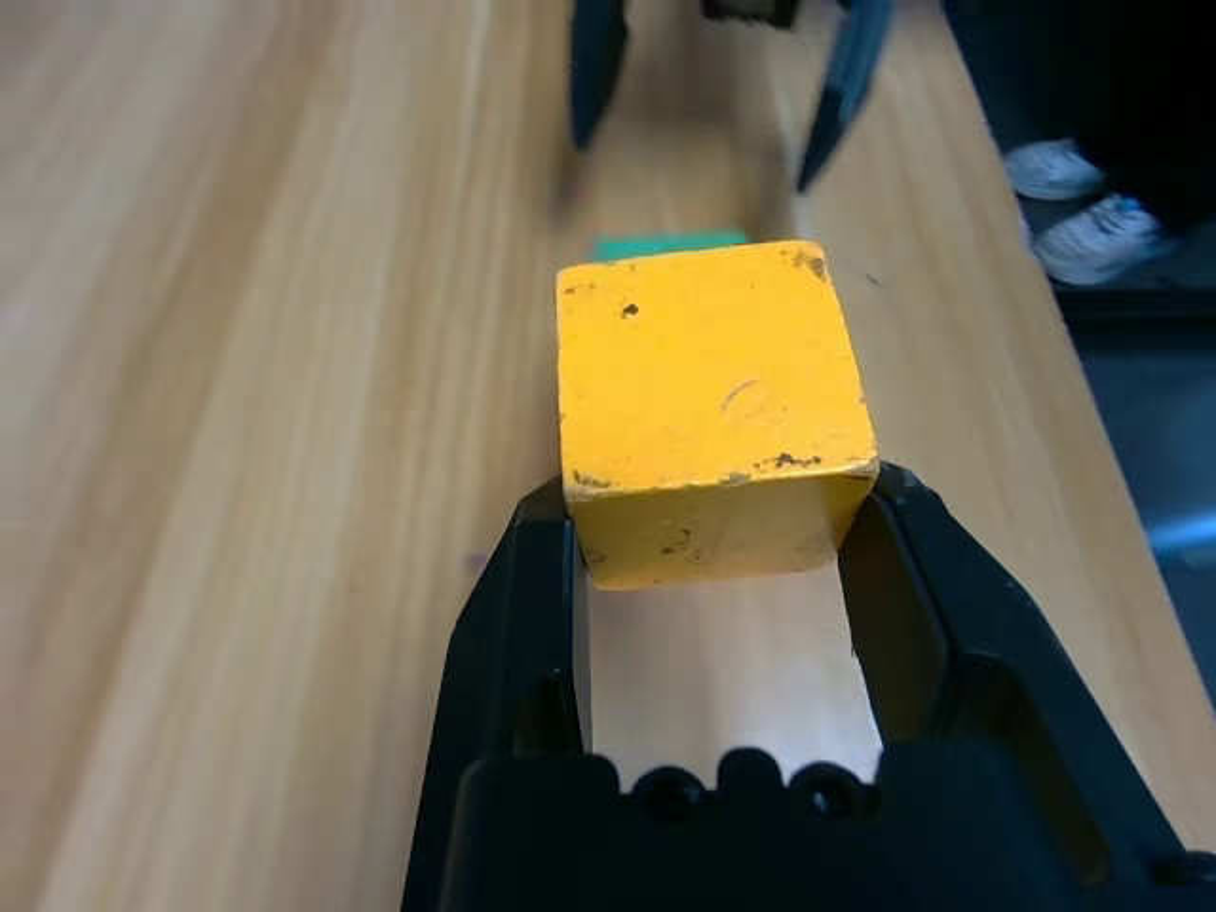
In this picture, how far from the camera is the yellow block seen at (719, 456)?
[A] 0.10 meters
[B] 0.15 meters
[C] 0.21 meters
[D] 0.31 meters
[A]
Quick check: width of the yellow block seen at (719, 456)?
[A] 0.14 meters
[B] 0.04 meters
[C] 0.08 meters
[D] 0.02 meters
[B]
